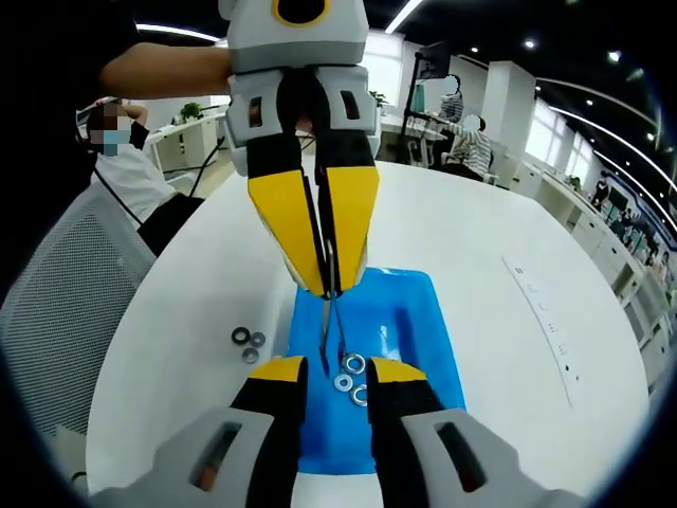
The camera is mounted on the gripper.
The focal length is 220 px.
From where this photo was taken, how far away is the container at x=407, y=307?
Answer:
0.223 meters.
What's the distance from my viewpoint to the point at x=201, y=122?
Answer:
2.236 meters.
What's the depth of the point at x=318, y=419 in this frame?
Answer:
0.142 meters.
What's the camera depth reading for the point at x=347, y=320?
Answer:
0.219 meters.
Please report the distance between the lens and the point at x=261, y=89.
Answer:
0.087 meters.
